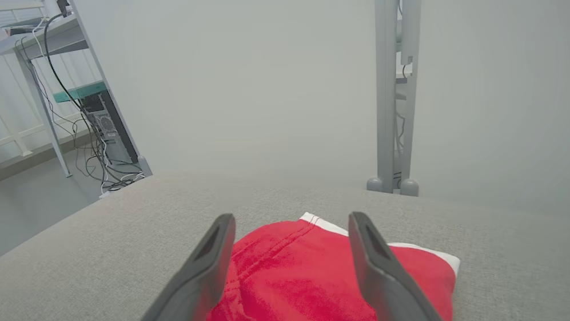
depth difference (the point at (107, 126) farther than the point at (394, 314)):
1420 mm
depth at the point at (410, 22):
528 mm
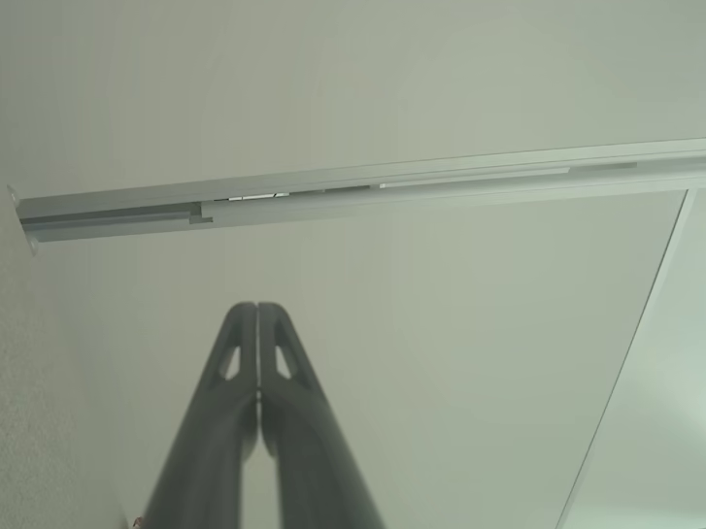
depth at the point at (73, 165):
574 mm
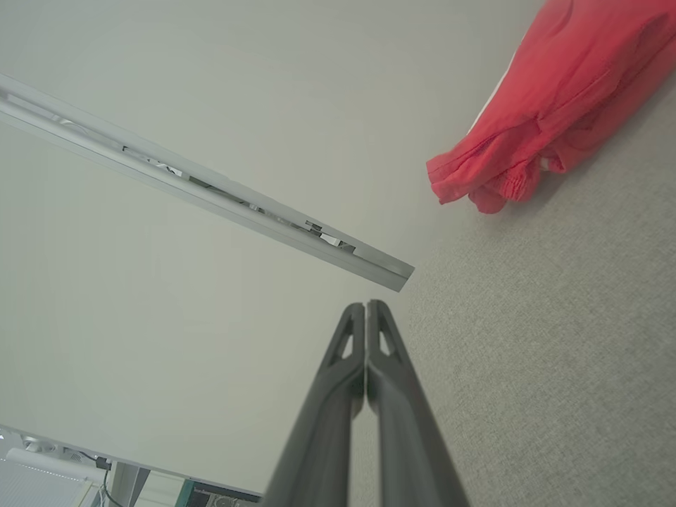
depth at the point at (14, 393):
915 mm
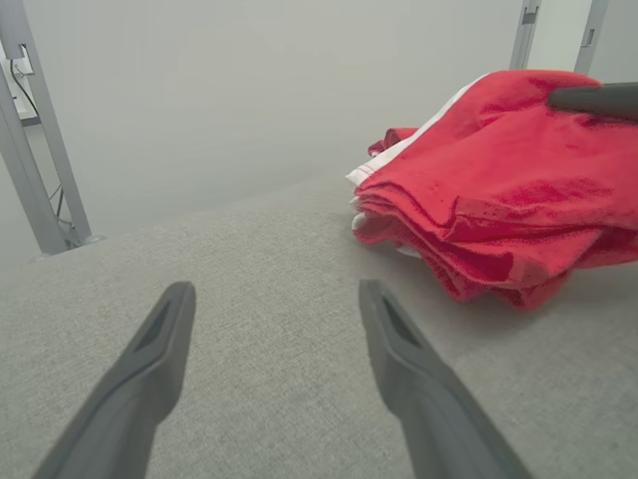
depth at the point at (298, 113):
714 mm
